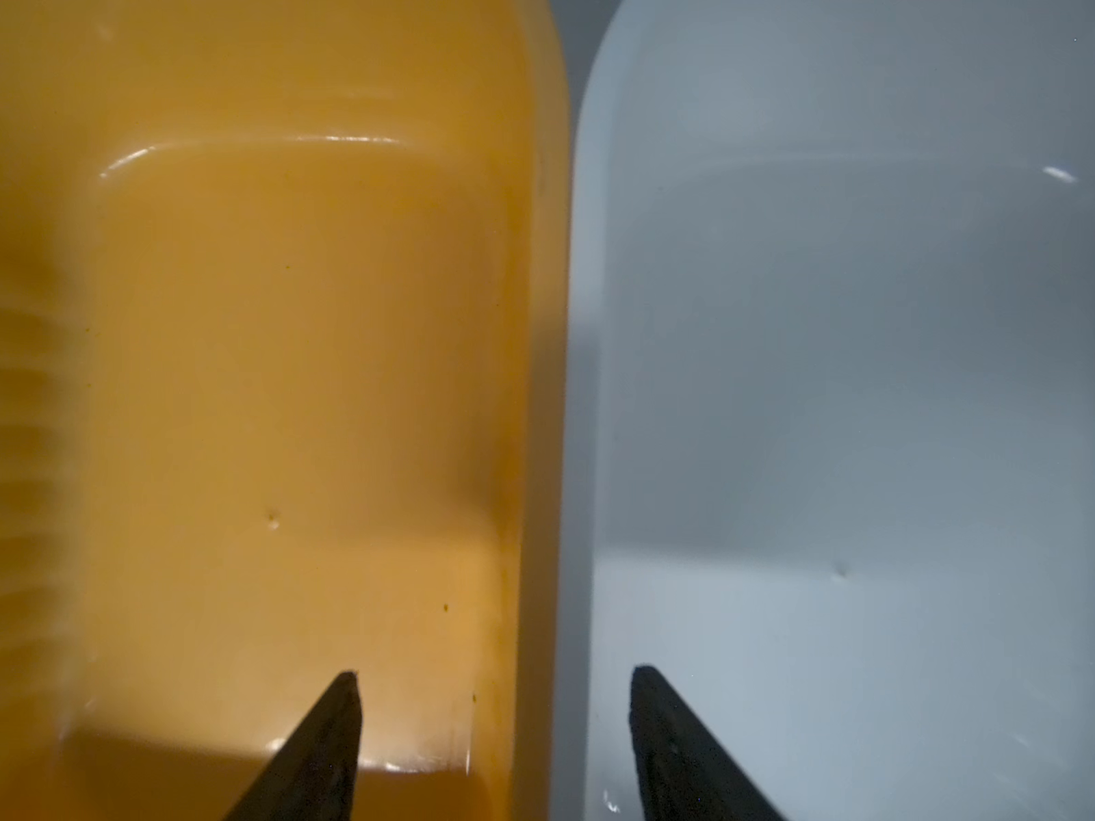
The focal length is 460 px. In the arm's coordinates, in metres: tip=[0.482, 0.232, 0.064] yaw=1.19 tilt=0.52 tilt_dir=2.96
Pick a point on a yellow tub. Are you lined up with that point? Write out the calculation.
Yellow tub: at (194, 243)
Where the gripper would land: (501, 618)
Gap right in the picture ≈ -0.093 m
Gap up in the picture ≈ 0.106 m
Picture right, in the arm's axes = (cos(yaw), sin(yaw)) = (cos(1.19), sin(1.19)) = (0.372, 0.928)
Picture up, in the arm's axes = (-sin(yaw), cos(yaw)) = (-0.928, 0.372)
Move = gap right × picture right + gap up × picture up = -0.093 × (0.372, 0.928) + 0.106 × (-0.928, 0.372) = (-0.133, -0.047) m
New position = tip + move = (0.482, 0.232) + (-0.133, -0.047) = (0.349, 0.185) m
Length of the move = √((-0.133)² + (-0.047)²) = 0.141 m
Lined up (within 0.02 m)? 0.141 ≥ 0.02, so no
